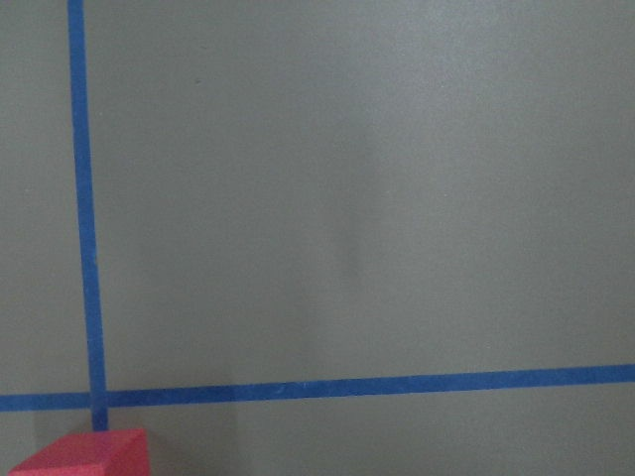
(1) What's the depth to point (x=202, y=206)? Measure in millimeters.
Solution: 274mm.
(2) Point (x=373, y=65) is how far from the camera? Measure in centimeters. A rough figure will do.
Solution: 27cm.
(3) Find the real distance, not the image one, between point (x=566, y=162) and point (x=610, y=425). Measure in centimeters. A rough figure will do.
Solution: 15cm.
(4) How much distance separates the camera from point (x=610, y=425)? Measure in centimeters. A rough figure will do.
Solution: 26cm.
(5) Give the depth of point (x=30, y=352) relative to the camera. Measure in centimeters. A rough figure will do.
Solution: 28cm.
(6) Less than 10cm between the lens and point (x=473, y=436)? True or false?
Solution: False.
